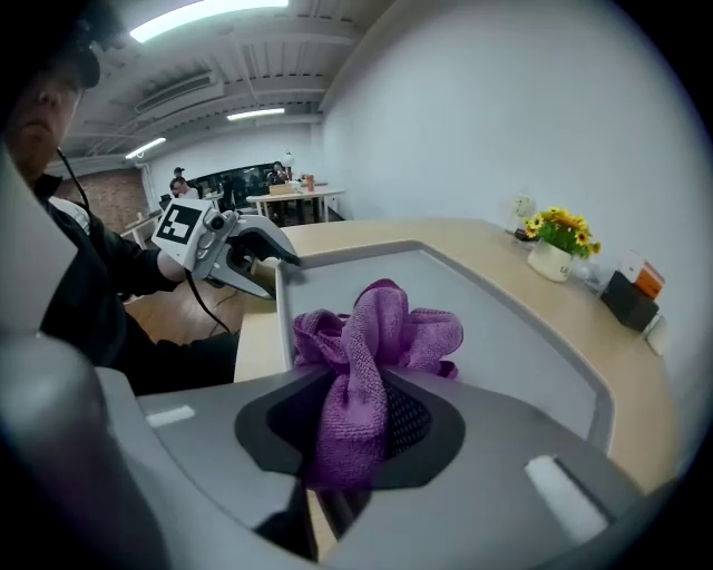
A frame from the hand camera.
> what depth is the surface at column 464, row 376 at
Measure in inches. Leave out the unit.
4.5
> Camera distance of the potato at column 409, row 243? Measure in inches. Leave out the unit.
no potato in view
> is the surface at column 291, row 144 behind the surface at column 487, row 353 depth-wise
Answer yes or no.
yes
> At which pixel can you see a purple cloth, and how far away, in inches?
column 373, row 328, 4.0 inches
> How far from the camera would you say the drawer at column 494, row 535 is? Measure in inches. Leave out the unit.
not visible
